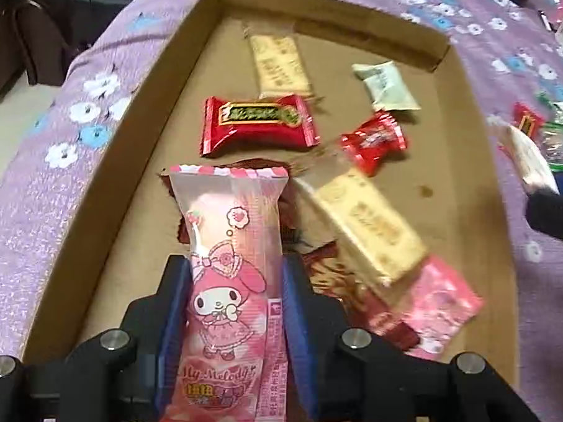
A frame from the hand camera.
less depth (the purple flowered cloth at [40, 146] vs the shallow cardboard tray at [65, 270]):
The shallow cardboard tray
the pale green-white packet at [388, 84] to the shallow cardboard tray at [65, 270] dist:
0.23 metres
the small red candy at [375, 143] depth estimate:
0.22 metres
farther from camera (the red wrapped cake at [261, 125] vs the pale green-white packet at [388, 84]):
The pale green-white packet
